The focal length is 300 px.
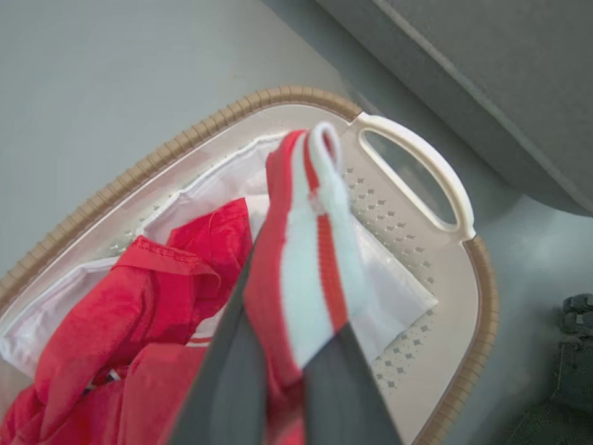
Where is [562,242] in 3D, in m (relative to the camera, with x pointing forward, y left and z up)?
(0.423, -0.368, -0.028)

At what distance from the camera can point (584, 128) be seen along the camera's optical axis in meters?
0.254

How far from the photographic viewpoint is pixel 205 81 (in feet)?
1.218

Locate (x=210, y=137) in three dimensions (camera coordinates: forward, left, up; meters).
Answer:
(0.219, 0.063, 0.063)

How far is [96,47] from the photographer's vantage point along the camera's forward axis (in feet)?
1.115

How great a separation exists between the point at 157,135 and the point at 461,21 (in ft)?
1.038

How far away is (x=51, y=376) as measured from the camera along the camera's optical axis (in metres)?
0.155

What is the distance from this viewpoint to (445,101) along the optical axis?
1.047 ft

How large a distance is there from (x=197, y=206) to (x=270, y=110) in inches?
3.81

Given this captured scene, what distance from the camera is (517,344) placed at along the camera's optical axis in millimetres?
371

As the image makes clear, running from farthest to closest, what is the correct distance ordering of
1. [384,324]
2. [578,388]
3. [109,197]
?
[578,388] → [384,324] → [109,197]

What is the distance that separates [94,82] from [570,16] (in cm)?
44.3

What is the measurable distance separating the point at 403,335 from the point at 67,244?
24.9 cm

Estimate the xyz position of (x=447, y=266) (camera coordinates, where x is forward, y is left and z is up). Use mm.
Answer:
(233, -115, -33)

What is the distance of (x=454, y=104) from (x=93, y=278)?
0.359m

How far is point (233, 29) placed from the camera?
397 mm

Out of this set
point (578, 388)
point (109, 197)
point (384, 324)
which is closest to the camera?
point (109, 197)

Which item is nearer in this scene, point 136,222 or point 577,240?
point 136,222

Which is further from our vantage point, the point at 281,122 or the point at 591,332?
the point at 591,332

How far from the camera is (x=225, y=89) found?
376 mm

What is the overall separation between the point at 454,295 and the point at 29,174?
41.7 centimetres

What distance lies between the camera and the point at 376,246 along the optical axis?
0.912ft

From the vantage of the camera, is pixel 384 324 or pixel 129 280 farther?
pixel 384 324
